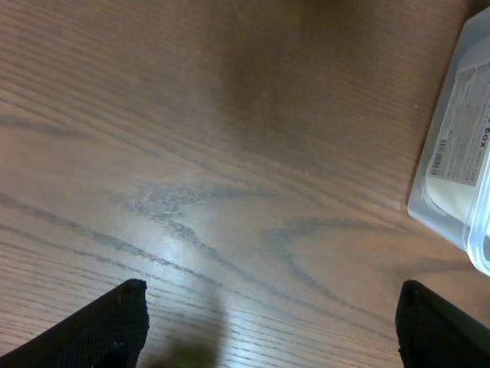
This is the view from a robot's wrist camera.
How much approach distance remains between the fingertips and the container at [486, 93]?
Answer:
15 centimeters
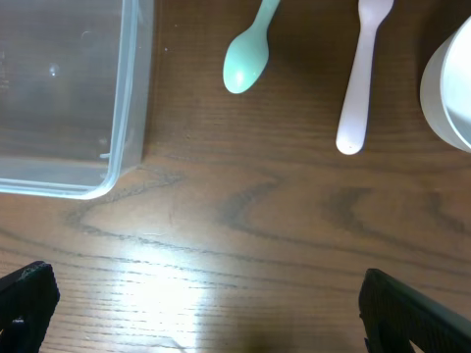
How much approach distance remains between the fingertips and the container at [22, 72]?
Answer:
22 centimeters
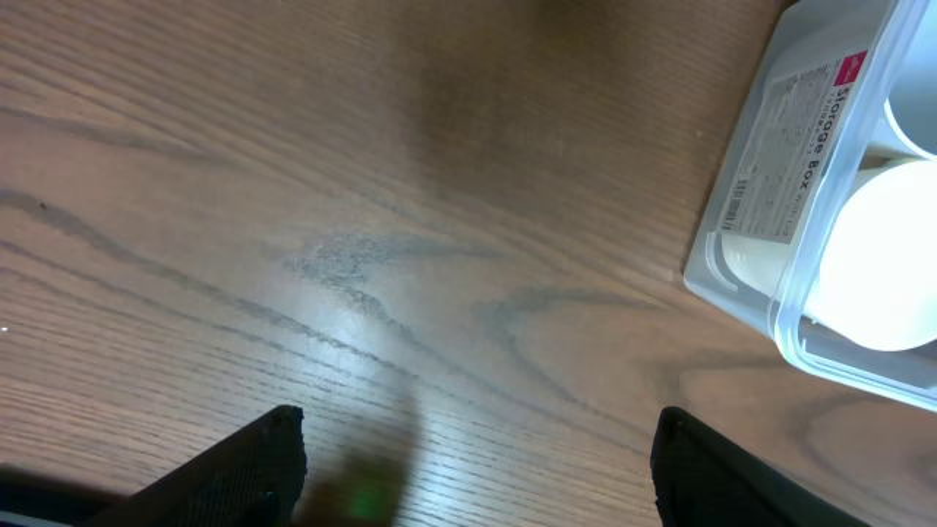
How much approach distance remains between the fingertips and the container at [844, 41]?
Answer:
14 centimeters
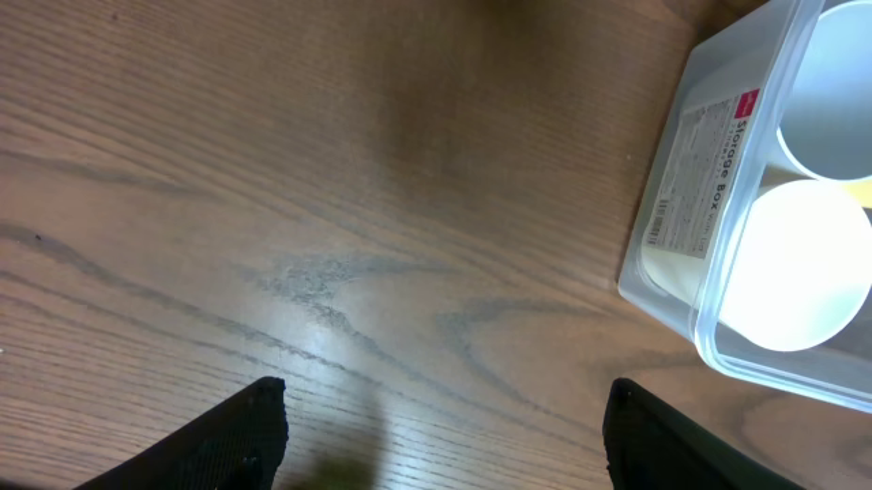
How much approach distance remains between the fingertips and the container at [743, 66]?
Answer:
16 centimeters
